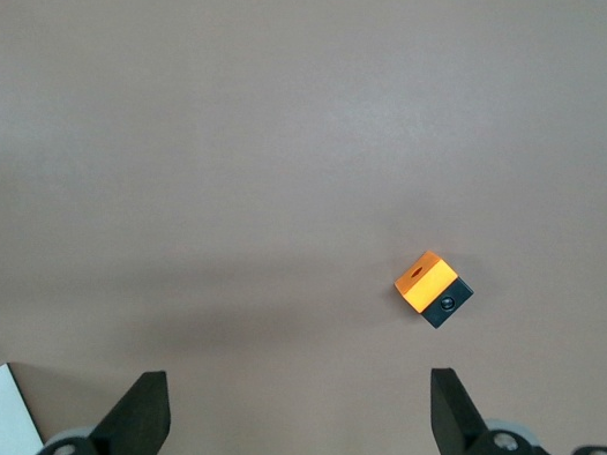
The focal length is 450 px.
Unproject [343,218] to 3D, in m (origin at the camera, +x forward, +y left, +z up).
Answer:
(0.652, -0.059, 0.013)

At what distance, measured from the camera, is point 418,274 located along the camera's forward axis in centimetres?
60.4

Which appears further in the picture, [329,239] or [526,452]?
[329,239]

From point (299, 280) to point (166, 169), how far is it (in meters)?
0.25

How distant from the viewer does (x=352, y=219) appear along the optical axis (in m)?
0.65

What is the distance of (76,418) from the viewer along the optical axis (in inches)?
27.56

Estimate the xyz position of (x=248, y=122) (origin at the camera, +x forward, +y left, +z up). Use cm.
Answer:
(64.1, 7.8, 15.0)

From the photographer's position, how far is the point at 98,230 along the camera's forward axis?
2.187 ft

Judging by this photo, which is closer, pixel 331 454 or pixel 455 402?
pixel 455 402

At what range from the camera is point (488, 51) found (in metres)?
0.62

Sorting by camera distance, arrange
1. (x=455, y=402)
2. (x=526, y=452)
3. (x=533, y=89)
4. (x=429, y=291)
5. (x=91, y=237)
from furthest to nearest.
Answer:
1. (x=91, y=237)
2. (x=533, y=89)
3. (x=429, y=291)
4. (x=455, y=402)
5. (x=526, y=452)

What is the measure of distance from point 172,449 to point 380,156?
54.4 cm

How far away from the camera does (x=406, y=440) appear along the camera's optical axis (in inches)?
27.11

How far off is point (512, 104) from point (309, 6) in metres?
0.32

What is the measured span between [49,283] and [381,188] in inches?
19.98

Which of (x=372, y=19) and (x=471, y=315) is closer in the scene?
(x=372, y=19)

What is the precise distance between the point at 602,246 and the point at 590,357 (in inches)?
6.79

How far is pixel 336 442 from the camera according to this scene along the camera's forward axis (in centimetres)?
69.3

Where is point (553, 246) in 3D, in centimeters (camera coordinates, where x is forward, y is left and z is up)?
(64.4, -37.3, -2.8)

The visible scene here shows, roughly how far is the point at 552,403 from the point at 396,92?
1.742ft

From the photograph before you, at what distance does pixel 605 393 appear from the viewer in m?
0.67

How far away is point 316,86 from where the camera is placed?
0.63m

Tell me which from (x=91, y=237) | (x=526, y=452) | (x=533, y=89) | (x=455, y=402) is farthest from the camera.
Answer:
(x=91, y=237)
